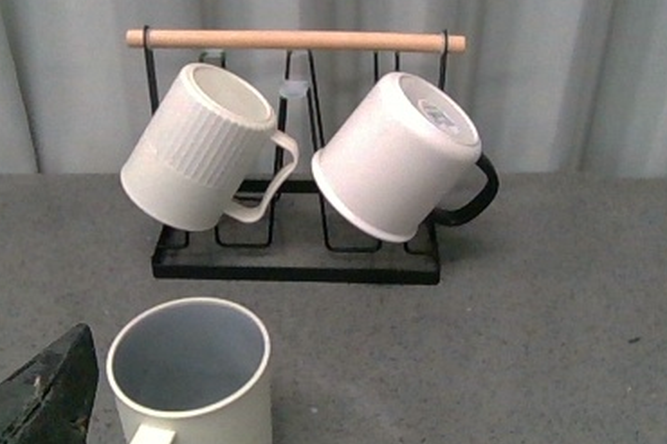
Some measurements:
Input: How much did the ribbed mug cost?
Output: I can't tell its price from the photo.
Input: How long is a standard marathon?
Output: About 42.2 kilometers
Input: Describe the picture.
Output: Two white mugs hang upside down on a black wire rack with a wooden bar, and another light-colored mug stands upright in front on a gray surface, with a gray curtain behind.
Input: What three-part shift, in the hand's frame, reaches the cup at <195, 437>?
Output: 66 mm left, 201 mm down, 154 mm forward
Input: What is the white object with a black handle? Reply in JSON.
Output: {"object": "mug"}
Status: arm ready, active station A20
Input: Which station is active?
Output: Station A20
